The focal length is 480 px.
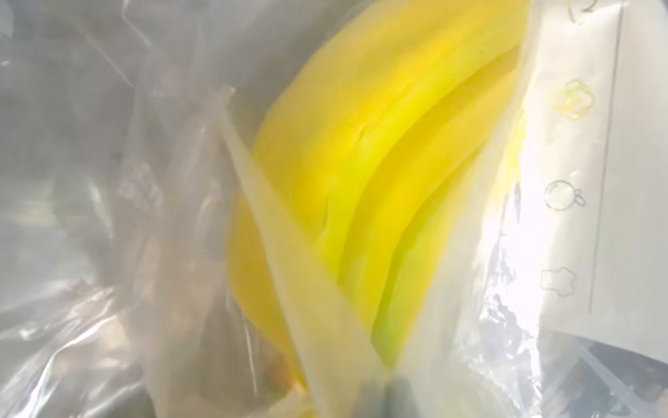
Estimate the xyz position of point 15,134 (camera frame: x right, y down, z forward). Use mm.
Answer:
(-86, -20, 142)

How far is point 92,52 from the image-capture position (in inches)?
5.53

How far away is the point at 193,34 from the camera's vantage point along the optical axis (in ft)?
0.490

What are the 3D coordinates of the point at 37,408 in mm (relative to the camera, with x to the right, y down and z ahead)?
(-93, 57, 177)

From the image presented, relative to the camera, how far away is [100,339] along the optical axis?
0.581 ft

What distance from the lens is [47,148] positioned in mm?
147

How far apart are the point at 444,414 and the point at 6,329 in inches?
5.46

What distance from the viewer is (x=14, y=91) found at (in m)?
0.137

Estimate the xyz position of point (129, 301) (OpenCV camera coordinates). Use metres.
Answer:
(-0.066, 0.027, 0.176)

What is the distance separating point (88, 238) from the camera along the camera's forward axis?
0.532ft

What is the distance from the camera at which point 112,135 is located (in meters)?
0.152

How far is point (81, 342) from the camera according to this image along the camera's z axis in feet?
0.574

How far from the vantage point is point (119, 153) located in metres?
0.155
